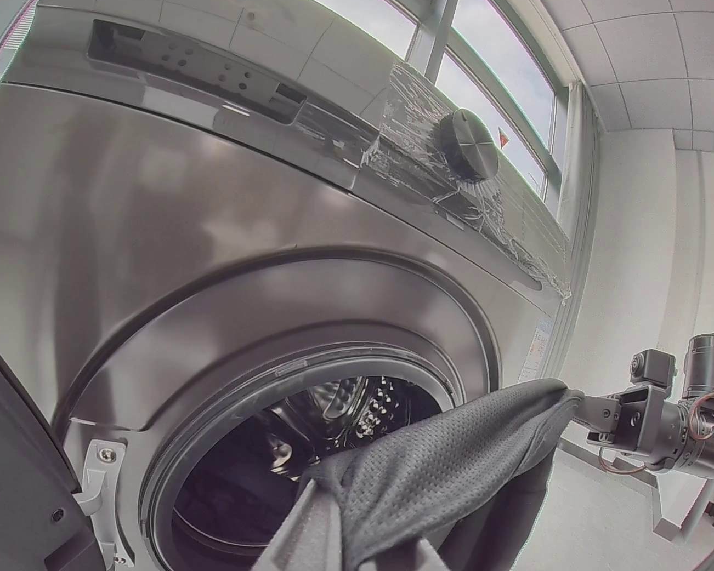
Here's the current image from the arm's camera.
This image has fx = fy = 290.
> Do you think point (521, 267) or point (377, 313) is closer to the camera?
Comparing point (521, 267) with point (377, 313), the nearer to the camera is point (377, 313).
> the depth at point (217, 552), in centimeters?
By my estimate, point (217, 552) is 21.1 cm from the camera.
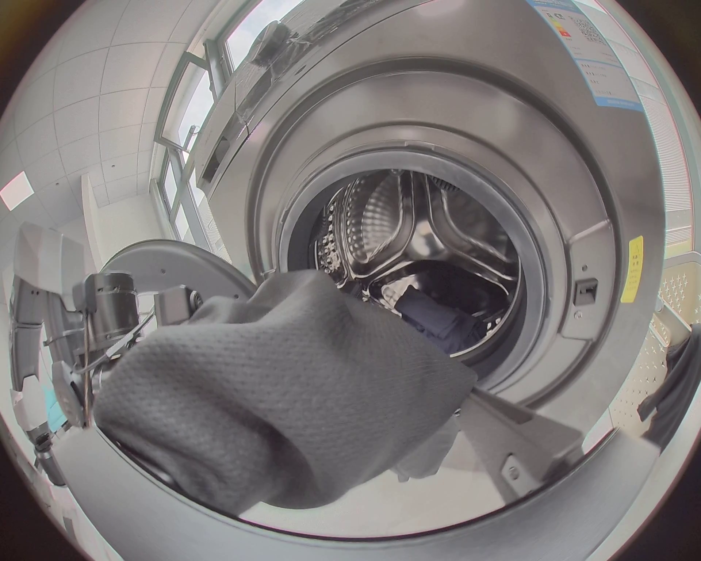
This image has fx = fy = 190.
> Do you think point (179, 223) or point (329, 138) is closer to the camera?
Comparing point (179, 223) with point (329, 138), the nearer to the camera is point (329, 138).
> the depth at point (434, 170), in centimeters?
By my estimate, point (434, 170) is 11.8 cm from the camera.
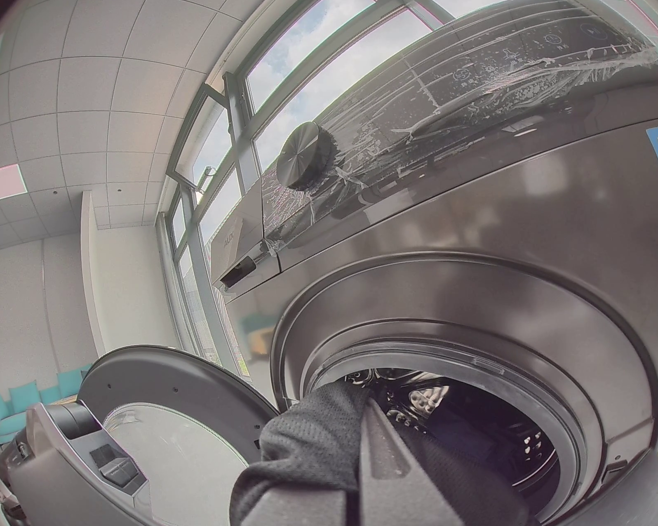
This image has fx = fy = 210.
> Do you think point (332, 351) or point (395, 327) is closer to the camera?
Comparing point (332, 351) with point (395, 327), the nearer to the camera is point (395, 327).
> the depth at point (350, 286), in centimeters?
By my estimate, point (350, 286) is 17.8 cm from the camera.
